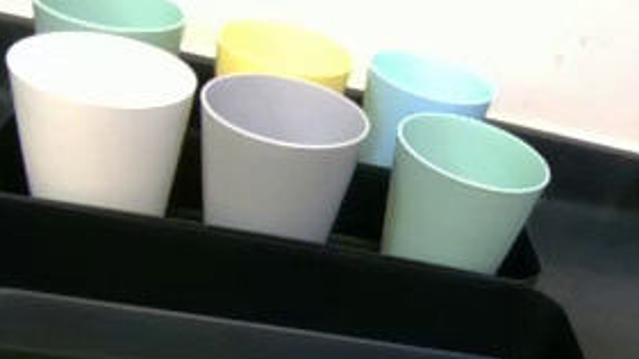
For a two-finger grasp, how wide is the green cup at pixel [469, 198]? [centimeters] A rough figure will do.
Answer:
7
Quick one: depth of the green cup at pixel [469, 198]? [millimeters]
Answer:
322
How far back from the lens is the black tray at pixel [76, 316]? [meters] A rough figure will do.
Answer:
0.31
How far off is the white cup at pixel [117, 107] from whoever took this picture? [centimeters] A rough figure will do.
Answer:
29
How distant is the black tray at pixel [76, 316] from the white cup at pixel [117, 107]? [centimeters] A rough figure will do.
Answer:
9
